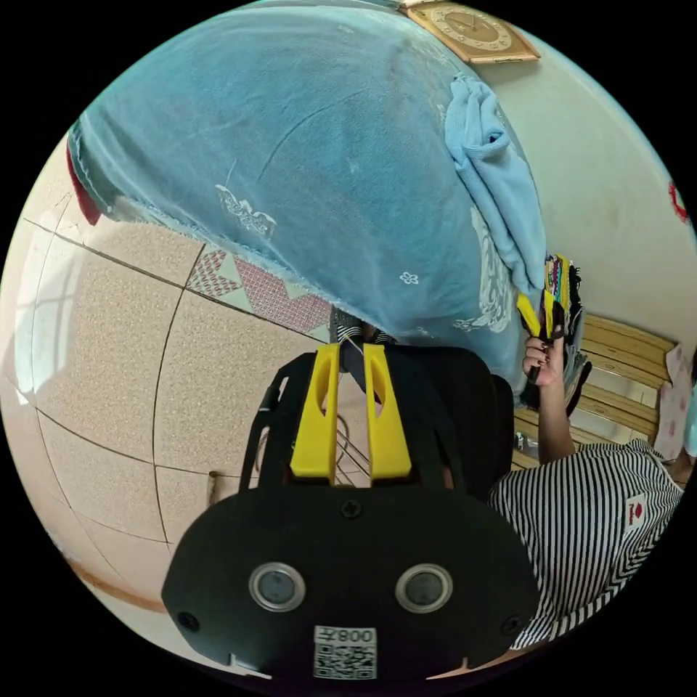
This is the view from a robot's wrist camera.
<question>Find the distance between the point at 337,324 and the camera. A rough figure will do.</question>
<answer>About 83 centimetres</answer>
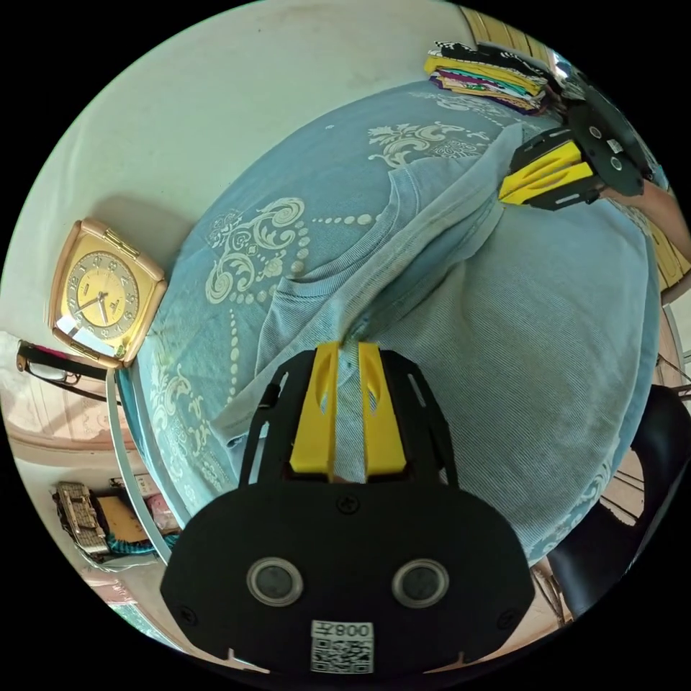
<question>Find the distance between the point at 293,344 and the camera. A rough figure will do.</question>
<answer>About 24 centimetres</answer>
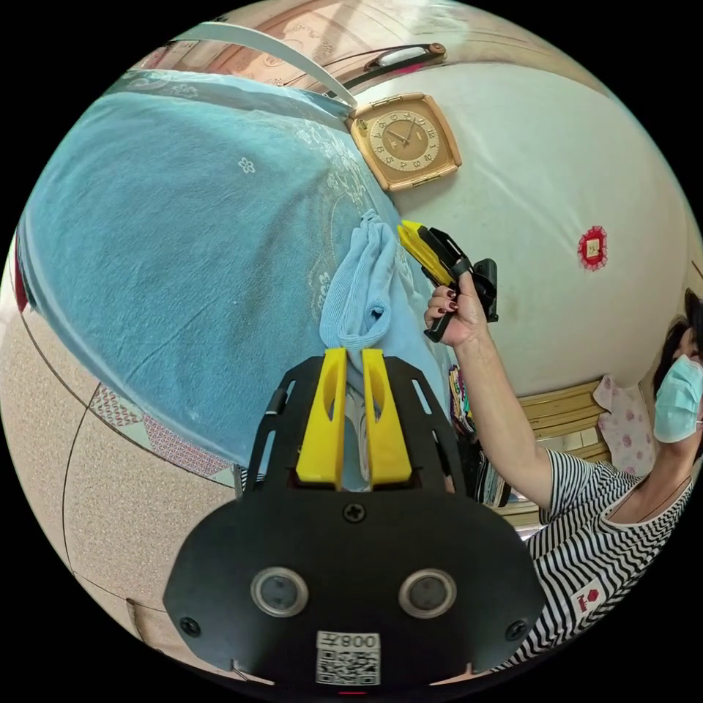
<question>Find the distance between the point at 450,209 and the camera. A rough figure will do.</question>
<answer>About 76 centimetres</answer>
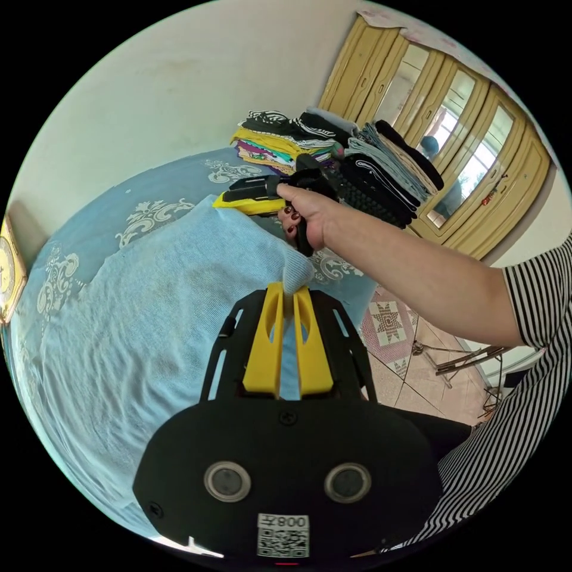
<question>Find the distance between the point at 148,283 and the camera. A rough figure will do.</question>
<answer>About 26 centimetres</answer>
